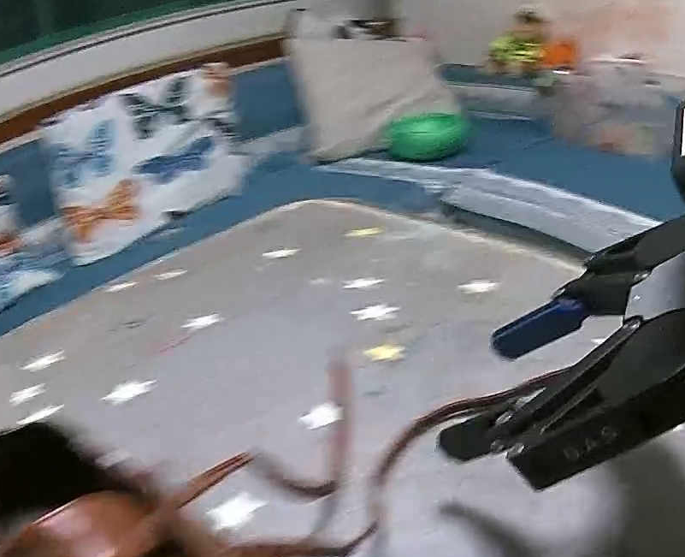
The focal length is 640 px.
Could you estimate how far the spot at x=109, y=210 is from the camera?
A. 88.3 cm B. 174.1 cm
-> B. 174.1 cm
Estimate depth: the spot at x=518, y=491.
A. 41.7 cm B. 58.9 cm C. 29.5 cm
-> C. 29.5 cm
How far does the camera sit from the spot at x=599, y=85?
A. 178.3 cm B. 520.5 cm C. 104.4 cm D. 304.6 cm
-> A. 178.3 cm
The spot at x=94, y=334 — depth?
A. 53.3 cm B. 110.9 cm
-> A. 53.3 cm
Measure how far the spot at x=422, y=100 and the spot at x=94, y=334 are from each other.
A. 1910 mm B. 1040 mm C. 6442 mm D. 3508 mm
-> A. 1910 mm
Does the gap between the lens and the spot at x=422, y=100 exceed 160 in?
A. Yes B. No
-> B. No
